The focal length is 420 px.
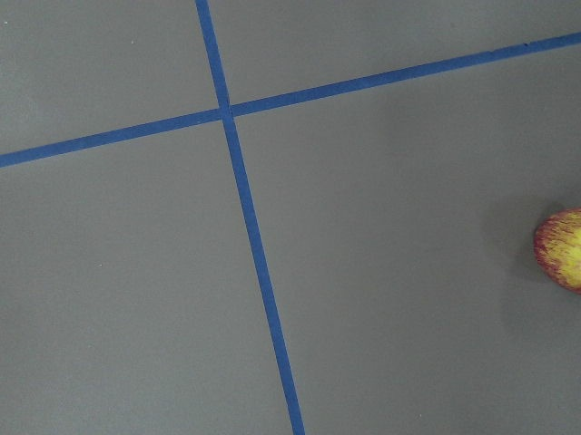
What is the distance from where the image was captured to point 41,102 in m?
0.35

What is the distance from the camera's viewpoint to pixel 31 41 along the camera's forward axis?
0.34 meters

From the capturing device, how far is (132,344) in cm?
35.6

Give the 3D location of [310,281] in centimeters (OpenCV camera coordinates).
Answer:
(1.8, 5.3, 36.1)

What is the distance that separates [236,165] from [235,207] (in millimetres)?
35

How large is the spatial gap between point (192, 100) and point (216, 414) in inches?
10.56

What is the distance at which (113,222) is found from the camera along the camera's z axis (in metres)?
0.35

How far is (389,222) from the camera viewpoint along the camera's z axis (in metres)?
0.36

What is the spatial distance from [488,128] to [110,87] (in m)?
0.32

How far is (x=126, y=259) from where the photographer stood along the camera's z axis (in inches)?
13.92

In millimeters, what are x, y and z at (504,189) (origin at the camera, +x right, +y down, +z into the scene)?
(186, -26, 366)

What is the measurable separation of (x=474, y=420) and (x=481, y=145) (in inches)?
9.56

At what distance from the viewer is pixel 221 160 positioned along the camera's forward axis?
1.164ft

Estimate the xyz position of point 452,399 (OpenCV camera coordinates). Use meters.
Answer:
(0.143, 0.159, 0.370)

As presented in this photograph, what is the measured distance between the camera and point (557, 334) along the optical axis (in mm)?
372

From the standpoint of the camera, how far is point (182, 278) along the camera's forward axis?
356 mm

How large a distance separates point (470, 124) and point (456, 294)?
14.8 cm

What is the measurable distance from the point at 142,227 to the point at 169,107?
0.336ft
